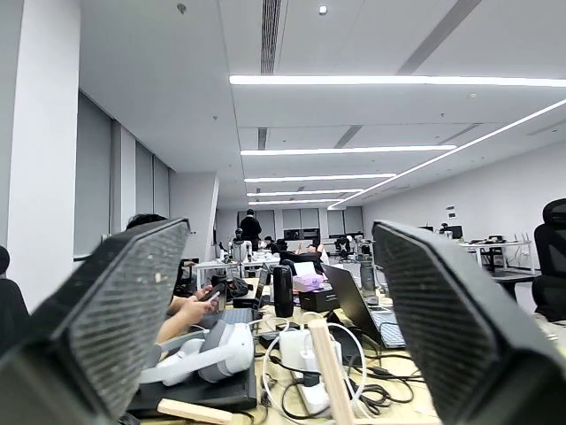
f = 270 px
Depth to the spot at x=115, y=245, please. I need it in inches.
The camera is 2.5 in from the spot at x=115, y=245.
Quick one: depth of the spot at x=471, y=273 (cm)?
It's about 6.0 cm away.
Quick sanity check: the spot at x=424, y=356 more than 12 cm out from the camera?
no
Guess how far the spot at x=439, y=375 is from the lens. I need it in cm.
Looks like 6.4 cm.
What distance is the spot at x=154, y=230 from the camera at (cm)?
Looks like 7.4 cm.
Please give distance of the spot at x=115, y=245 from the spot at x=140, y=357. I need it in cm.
Around 2.8 cm.
